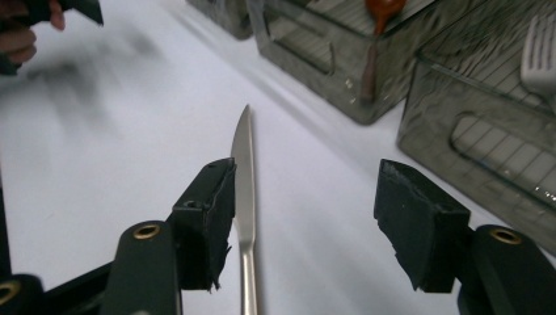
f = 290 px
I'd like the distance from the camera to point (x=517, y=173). approx. 17.7 cm
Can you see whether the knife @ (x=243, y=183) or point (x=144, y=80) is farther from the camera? point (x=144, y=80)
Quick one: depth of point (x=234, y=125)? approx. 24.5 cm
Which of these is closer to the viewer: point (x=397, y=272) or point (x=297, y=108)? point (x=397, y=272)
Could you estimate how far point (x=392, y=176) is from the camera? approx. 9.0 cm
